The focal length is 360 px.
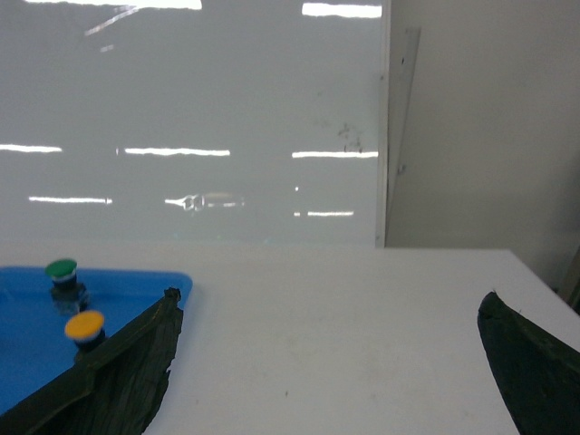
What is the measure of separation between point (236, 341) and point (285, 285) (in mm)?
141

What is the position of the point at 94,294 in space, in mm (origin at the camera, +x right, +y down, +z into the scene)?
(-300, 107, 545)

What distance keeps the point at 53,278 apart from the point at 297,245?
40.2 cm

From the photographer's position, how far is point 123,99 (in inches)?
26.93

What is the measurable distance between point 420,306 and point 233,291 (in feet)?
0.969

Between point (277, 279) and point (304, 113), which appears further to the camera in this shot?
point (304, 113)

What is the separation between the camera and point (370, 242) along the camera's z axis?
72.7 cm

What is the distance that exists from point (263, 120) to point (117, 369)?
0.663 meters

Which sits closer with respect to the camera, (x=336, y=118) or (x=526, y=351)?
(x=526, y=351)

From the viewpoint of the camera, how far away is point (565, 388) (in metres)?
0.071

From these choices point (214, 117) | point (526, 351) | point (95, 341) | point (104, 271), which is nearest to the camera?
point (526, 351)

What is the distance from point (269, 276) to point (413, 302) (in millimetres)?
237

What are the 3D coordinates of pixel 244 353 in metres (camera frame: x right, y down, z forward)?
(-0.062, 0.168, 0.464)

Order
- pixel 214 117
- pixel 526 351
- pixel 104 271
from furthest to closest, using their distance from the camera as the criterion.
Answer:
pixel 214 117, pixel 104 271, pixel 526 351

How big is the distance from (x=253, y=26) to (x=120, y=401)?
2.381 feet

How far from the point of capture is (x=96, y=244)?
0.683 m

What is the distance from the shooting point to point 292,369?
1.462 ft

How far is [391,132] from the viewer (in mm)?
705

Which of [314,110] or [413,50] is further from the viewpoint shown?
[314,110]

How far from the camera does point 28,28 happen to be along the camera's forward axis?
0.669 m

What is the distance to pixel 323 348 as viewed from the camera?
47.7 centimetres

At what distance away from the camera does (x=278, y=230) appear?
0.719 metres

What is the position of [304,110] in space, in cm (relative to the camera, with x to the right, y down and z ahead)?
(2.2, -22.0, 69.4)
